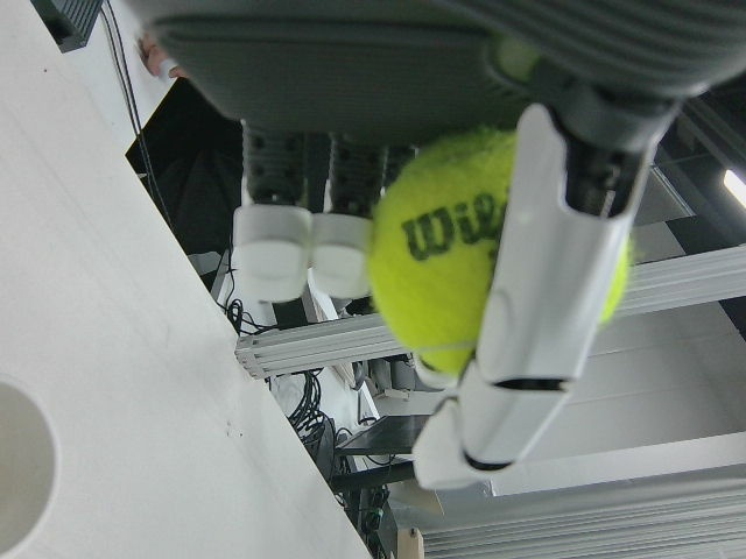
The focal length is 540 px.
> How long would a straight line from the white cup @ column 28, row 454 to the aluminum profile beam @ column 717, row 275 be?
~28.1 inches
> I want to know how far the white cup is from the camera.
12.0 inches or so.
